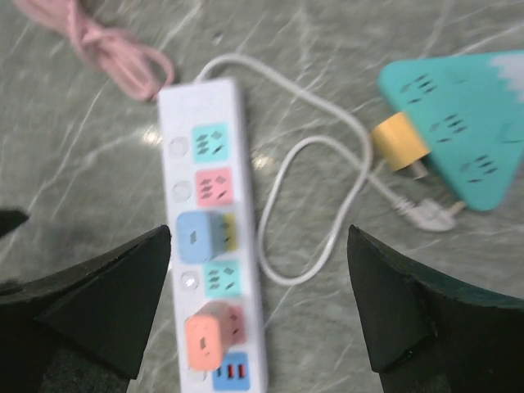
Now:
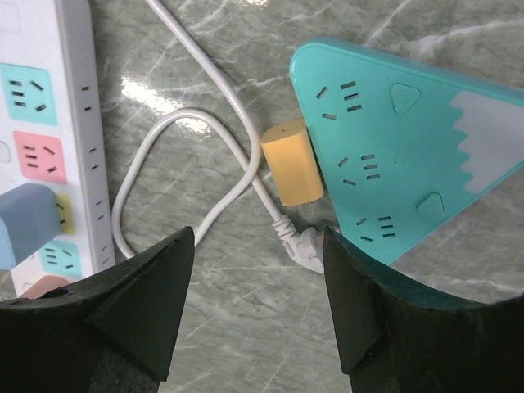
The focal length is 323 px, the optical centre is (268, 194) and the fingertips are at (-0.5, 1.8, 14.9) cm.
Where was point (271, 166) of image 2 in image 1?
[388, 140]
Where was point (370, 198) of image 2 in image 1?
[464, 146]
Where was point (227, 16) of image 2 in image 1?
[327, 76]
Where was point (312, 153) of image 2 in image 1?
[413, 125]
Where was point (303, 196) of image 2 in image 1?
[418, 152]
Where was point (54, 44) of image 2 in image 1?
[230, 105]
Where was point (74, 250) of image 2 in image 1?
[235, 266]
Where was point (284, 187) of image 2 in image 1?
[402, 150]
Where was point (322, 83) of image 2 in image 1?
[403, 83]
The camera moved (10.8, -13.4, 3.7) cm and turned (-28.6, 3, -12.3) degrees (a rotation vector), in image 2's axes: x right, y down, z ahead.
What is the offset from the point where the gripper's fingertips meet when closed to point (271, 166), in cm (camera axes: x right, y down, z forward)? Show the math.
Same point in image 1: (388, 140)
Lens distortion: small
Without the rotation = (388, 140) rotated by (28.6, -3, 12.3) degrees = (423, -19)
Disparity in y = -19 − 166 = -185 px
Pixels from centre = -19 − 194 = -213 px
Depth = (focal length × move down − pixels from centre × move ahead) / disparity = (323 × (-13.4) − (-213) × 3.7) / (-185) = (-4328.2 − (-788.1)) / (-185) = -3540.1 / (-185) = 19.1 cm
Right of the camera = (x − centre x) × depth / focal length = (271 − 268) × 19.1 / 323 = 0.2 cm
Down from the camera = (y − centre y) × depth / focal length = (166 − 194) × 19.1 / 323 = -1.7 cm
Offset = (right, down, depth) − fingertips = (0.2, -1.7, 19.1) − (-0.5, 1.8, 14.9) = (0.7, -3.5, 4.2) cm
Between the fingers? no
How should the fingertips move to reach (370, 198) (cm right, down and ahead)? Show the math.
Same point in image 1: (464, 146)
Lens distortion: small
Without the rotation = (464, 146) rotated by (28.6, -3, 12.3) degrees = (501, 11)
Disparity in y = 11 − 198 = -187 px
Pixels from centre = 11 − 194 = -183 px
Depth = (focal length × move down − pixels from centre × move ahead) / disparity = (323 × (-13.4) − (-183) × 3.7) / (-187) = (-4328.2 − (-677.1)) / (-187) = -3651.1 / (-187) = 19.5 cm
Right of the camera = (x − centre x) × depth / focal length = (370 − 268) × 19.5 / 323 = 6.2 cm
Down from the camera = (y − centre y) × depth / focal length = (198 − 194) × 19.5 / 323 = 0.2 cm
Offset = (right, down, depth) − fingertips = (6.2, 0.2, 19.5) − (-0.5, 1.8, 14.9) = (6.7, -1.6, 4.6) cm
Between the fingers? no
